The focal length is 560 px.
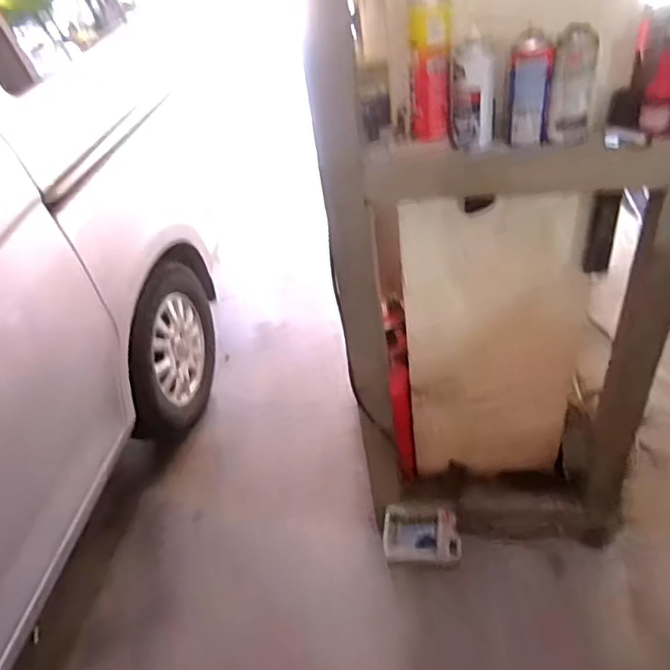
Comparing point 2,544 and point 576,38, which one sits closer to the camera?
point 576,38

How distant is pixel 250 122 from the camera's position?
2.439 metres

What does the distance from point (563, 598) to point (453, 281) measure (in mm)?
861

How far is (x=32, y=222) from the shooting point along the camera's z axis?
128.1 centimetres

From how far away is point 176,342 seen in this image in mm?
1915

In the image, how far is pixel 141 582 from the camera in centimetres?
159.9

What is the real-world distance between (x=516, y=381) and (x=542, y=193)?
20.30 inches

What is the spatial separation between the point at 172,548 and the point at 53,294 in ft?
2.683

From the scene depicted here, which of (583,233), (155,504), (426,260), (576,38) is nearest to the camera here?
(576,38)

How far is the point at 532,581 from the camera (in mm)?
1429

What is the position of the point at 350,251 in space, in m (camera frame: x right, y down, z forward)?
(0.033, -0.167, 1.123)

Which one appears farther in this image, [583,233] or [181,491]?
[181,491]

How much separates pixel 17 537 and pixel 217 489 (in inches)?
26.73

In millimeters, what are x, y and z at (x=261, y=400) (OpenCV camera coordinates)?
(-271, 246, 2106)

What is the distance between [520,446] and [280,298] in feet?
4.712

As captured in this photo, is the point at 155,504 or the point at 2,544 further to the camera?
the point at 155,504

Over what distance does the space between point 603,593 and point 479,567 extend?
0.312m

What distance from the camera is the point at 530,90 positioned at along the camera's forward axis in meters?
0.868

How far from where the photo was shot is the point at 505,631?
1.371m

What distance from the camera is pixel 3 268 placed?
1214mm

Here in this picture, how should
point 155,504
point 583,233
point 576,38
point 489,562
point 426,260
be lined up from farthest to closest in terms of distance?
point 155,504 → point 489,562 → point 426,260 → point 583,233 → point 576,38

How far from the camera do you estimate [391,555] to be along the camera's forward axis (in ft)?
5.052

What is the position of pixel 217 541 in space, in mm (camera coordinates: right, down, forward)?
(-342, 611, 1668)
